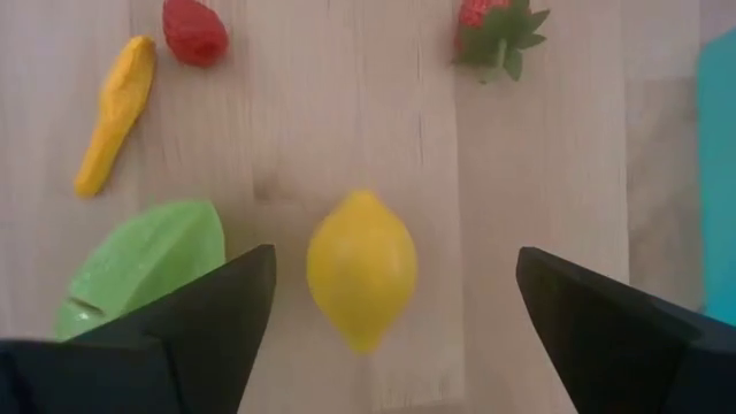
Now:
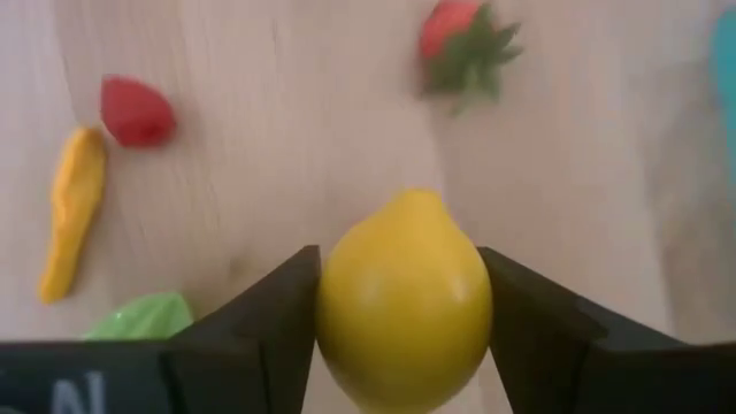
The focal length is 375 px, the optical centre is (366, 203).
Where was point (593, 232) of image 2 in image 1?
[578, 213]
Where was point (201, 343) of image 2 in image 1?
on the gripper
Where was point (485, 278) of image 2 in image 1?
on the gripper
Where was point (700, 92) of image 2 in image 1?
[682, 109]
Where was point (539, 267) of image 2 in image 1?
[529, 235]
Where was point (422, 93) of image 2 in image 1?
[451, 63]
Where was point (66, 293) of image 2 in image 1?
[98, 189]
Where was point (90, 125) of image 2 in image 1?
[146, 35]
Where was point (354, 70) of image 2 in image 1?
[394, 33]
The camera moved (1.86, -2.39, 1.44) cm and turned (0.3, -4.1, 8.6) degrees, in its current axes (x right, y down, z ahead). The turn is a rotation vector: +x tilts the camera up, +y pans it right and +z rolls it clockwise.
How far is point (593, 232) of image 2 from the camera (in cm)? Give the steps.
Match in image 1: (578, 213)
Lens distortion: small
Without the rotation = (578, 213) rotated by (-0.3, 4.1, -8.6) degrees = (614, 180)
Parallax in y = 180 - 232 = -52 px
Pixels from centre = 180 - 203 = -23 px
Depth = (focal length * move down - pixels from centre * move ahead) / parallax = (375 * (-2.39) - (-23) * 1.44) / (-52) = (-896.25 - (-33.12)) / (-52) = -863.13 / (-52) = 16.6 cm
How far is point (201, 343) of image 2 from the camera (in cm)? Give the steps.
Match in image 1: it moves with the camera, so can't triangulate
Depth by eye ≈ 5.5 cm
